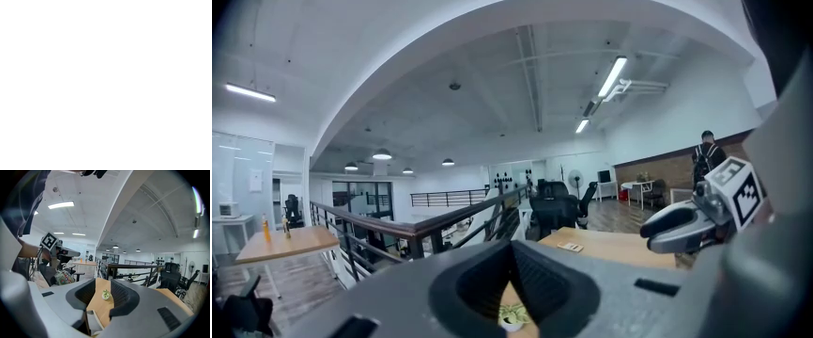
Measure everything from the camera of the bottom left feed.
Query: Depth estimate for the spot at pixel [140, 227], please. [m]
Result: 2.79 m.
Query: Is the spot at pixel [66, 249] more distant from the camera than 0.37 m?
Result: No.
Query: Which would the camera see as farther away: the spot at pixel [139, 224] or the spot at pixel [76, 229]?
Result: The spot at pixel [76, 229].
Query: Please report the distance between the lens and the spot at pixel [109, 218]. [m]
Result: 1.14 m.
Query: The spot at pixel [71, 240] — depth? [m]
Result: 4.62 m.
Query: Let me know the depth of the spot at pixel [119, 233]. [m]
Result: 4.08 m.
